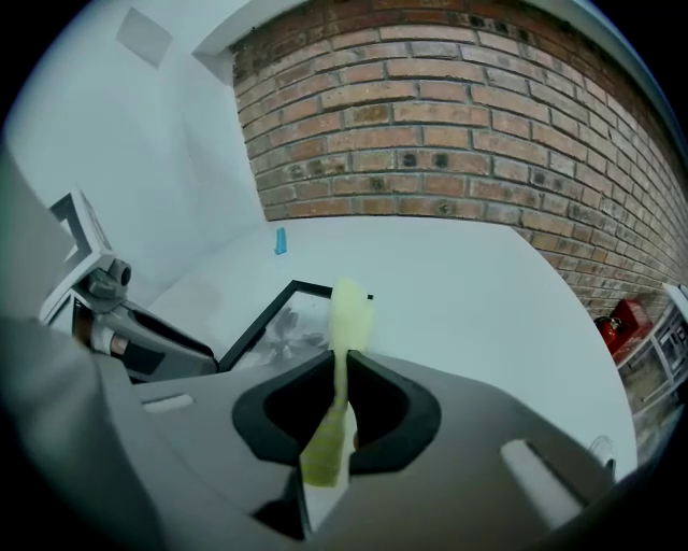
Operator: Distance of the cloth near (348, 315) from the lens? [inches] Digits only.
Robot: 5.0
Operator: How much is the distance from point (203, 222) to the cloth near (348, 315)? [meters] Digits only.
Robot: 0.500
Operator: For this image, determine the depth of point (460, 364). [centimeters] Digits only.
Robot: 10.8
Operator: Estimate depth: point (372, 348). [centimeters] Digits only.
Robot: 13.7
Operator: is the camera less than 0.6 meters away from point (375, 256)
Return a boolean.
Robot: True
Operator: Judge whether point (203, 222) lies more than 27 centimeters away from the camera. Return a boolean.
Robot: True
